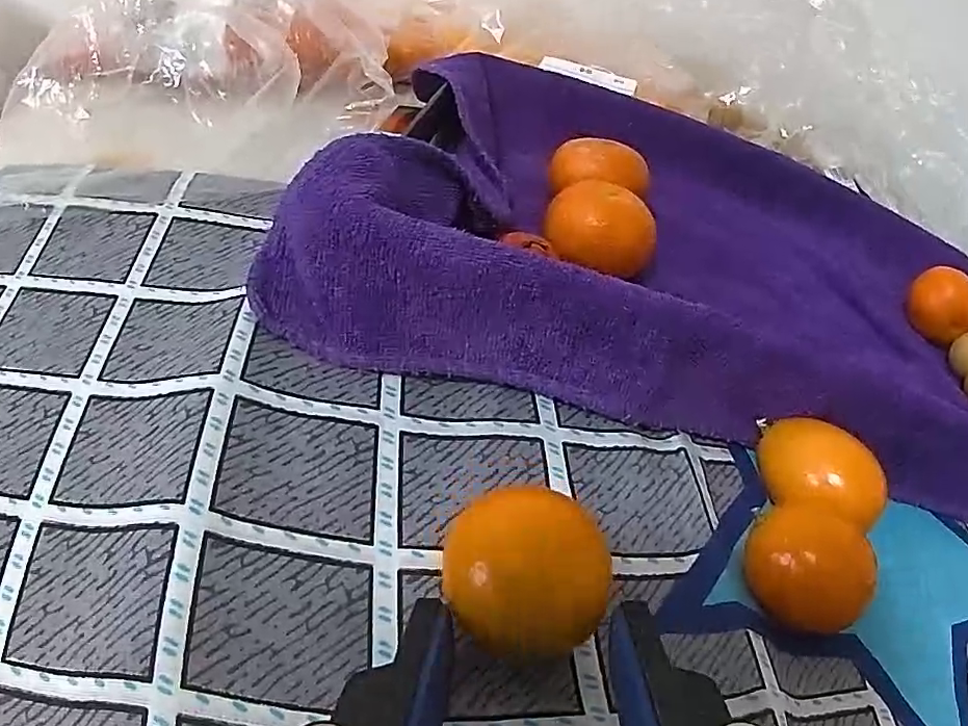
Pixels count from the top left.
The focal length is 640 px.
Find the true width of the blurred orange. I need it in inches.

Approximately 1.2 in.

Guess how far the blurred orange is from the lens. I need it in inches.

Approximately 4.4 in.

